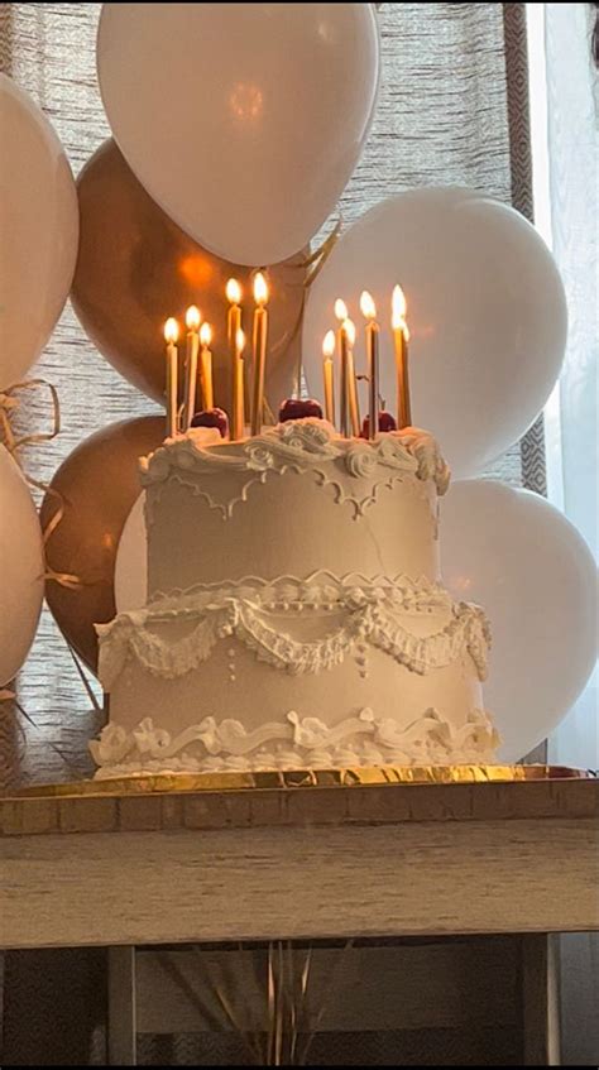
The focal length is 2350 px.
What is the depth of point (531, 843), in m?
1.195
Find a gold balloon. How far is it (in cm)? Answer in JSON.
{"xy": [166, 284], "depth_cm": 168.5}
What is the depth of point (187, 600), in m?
1.360
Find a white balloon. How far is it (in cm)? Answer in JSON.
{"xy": [453, 315], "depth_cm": 163.6}
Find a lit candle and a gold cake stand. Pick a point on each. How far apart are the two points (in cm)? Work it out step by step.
Lit candle: at (259, 351), depth: about 143.6 cm
Gold cake stand: at (307, 781), depth: about 124.5 cm
Offset in the image plane: about 24.4 cm
Depth offset = 143.6 - 124.5 = 19.1 cm
Straight-line distance = sqrt(offset in the image plane^2 + depth offset^2) = sqrt(24.4^2 + 19.1^2) = 31.0 cm
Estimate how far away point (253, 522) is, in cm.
135.8
